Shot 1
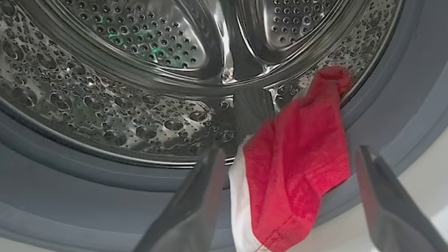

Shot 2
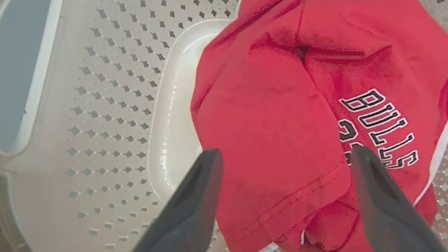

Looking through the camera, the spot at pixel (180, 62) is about 27 centimeters away.
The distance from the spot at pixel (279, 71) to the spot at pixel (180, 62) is 13 centimeters.
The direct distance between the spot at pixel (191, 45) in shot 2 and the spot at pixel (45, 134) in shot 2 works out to 13 centimeters.
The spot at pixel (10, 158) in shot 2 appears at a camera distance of 17 centimeters.
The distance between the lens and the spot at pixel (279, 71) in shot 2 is 17 centimeters.
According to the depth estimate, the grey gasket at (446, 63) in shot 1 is 15 centimeters from the camera.
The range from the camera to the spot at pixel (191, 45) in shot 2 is 27 centimeters.
